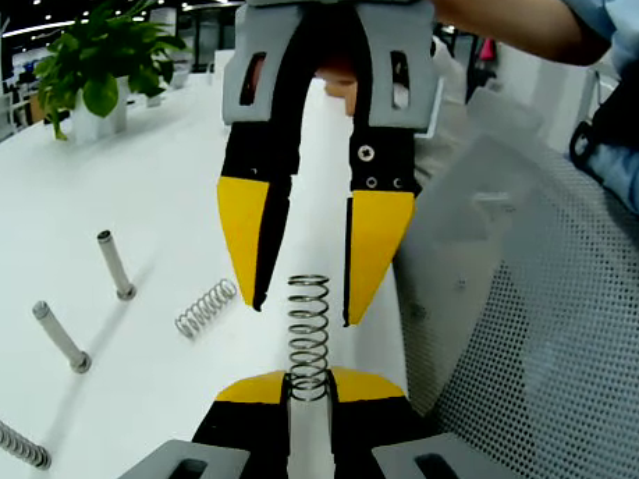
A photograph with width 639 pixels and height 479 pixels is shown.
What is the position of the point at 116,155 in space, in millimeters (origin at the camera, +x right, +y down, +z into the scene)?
(-358, -149, 419)

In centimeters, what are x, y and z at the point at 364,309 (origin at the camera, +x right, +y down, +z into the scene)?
(1.6, 2.4, 10.1)

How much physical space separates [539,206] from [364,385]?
0.185m

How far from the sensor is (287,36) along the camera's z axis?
0.100 m

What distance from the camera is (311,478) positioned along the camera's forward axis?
0.120 metres

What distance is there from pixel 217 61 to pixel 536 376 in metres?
1.505

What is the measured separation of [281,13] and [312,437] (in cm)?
21.4

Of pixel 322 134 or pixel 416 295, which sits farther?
pixel 322 134

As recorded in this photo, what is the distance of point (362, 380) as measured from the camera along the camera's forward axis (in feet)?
0.312

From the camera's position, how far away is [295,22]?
0.327 ft

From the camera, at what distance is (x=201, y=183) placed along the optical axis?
358mm

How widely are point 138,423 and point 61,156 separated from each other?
22.47 inches

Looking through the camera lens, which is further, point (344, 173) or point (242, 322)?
point (344, 173)

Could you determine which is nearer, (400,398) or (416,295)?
(400,398)

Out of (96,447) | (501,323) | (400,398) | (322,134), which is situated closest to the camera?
(400,398)

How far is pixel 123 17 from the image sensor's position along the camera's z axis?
34.4 cm

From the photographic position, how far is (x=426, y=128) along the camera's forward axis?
93mm

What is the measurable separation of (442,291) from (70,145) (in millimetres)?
737

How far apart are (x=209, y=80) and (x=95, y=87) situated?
0.989m

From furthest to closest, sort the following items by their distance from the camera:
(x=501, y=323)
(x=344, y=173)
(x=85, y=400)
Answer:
(x=344, y=173) → (x=501, y=323) → (x=85, y=400)

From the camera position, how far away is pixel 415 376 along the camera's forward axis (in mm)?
200

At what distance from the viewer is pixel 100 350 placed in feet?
0.508

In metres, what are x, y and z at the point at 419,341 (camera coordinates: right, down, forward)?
(0.081, 0.082, 0.218)
